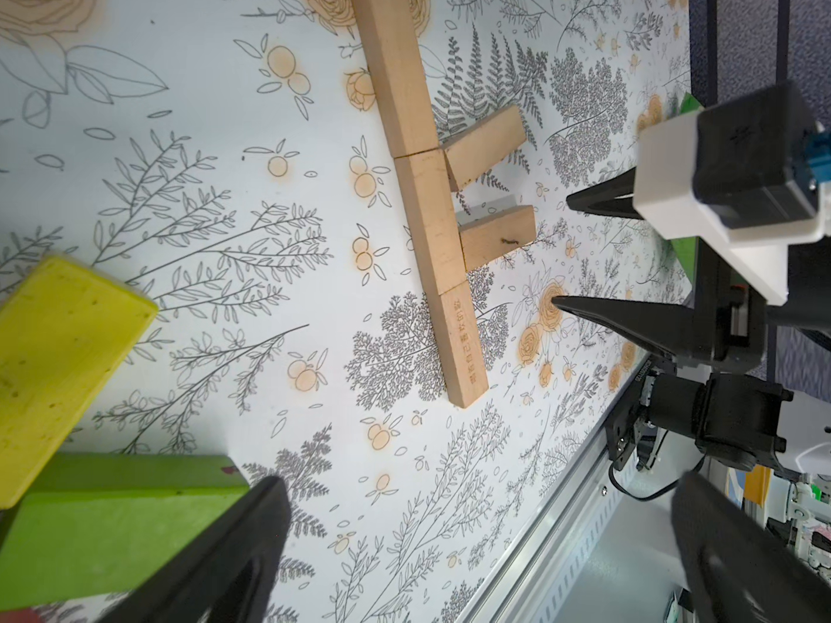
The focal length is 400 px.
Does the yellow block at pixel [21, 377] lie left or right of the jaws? Left.
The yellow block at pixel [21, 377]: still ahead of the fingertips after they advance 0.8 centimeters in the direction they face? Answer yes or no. Yes.
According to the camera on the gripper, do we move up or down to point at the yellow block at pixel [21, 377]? Up.
